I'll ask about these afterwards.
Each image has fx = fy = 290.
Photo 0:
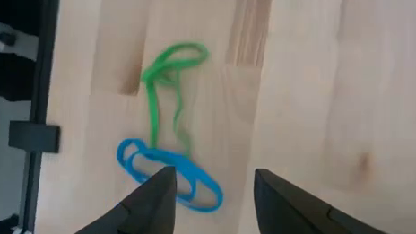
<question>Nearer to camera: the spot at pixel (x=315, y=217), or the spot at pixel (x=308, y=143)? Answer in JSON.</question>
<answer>{"answer": "spot at pixel (x=315, y=217)"}</answer>
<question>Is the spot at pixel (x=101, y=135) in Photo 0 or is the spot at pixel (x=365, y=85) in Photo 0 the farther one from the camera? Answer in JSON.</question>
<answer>{"answer": "spot at pixel (x=101, y=135) in Photo 0"}</answer>
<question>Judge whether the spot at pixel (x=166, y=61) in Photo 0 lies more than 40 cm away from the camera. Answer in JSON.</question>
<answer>{"answer": false}</answer>
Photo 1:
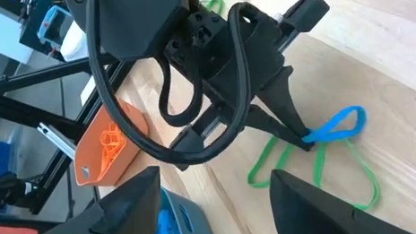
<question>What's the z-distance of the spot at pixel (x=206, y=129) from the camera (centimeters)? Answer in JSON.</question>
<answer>{"answer_cm": 25.7}</answer>
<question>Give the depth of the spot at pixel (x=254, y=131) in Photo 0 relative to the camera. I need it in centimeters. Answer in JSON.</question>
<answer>{"answer_cm": 20.7}</answer>
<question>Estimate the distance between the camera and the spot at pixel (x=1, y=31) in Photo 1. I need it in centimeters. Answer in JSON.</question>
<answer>{"answer_cm": 446.6}</answer>
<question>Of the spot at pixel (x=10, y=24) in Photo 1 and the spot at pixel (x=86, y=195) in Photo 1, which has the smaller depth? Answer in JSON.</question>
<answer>{"answer": "spot at pixel (x=86, y=195) in Photo 1"}</answer>
